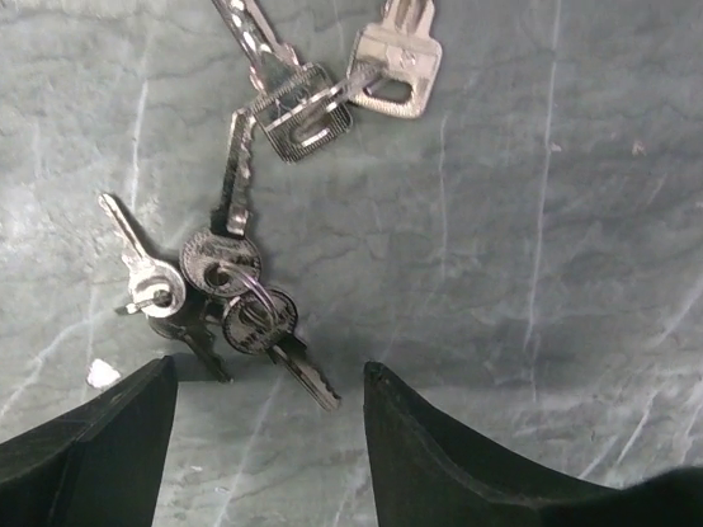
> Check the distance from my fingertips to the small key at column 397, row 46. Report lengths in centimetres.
8.5 centimetres.
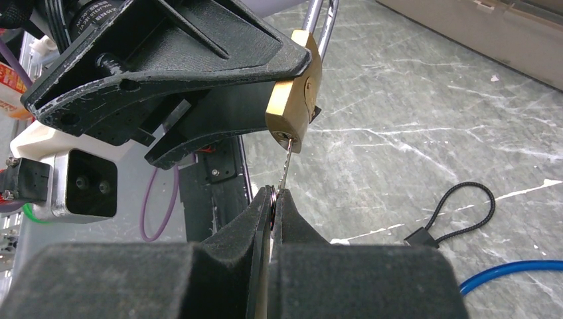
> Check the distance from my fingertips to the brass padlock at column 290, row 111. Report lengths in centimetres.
4.4 centimetres.
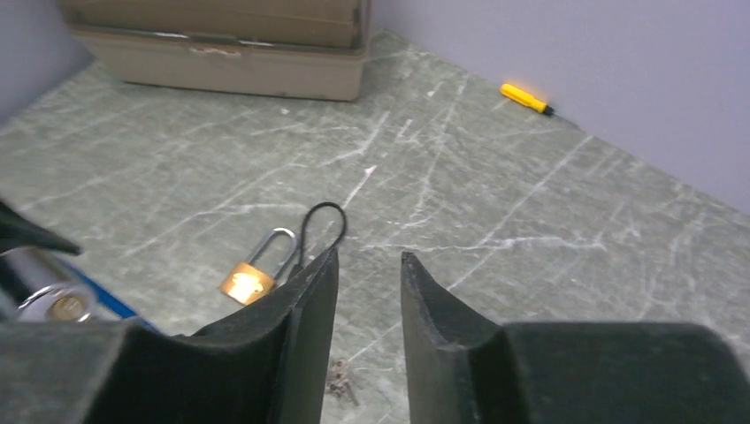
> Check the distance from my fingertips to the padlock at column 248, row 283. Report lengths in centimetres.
38.4 centimetres.
